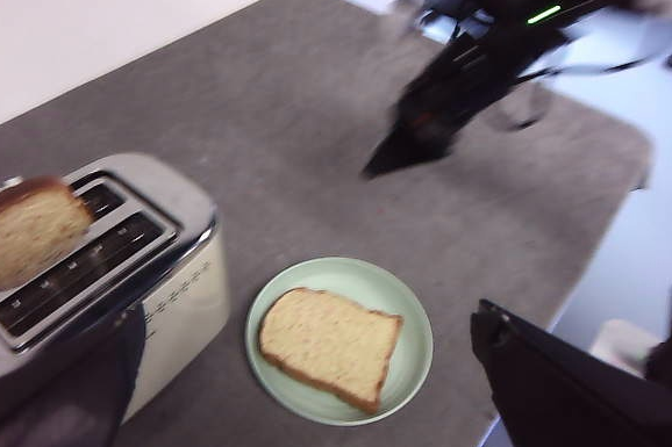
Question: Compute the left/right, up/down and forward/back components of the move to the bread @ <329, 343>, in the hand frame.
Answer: Head 1.9 cm right, 25.3 cm down and 36.8 cm forward.

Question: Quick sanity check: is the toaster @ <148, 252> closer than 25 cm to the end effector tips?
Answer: No.

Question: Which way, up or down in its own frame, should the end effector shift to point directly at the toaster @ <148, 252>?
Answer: To aim directly at the toaster @ <148, 252>, the end effector must shift, in its own frame, down.

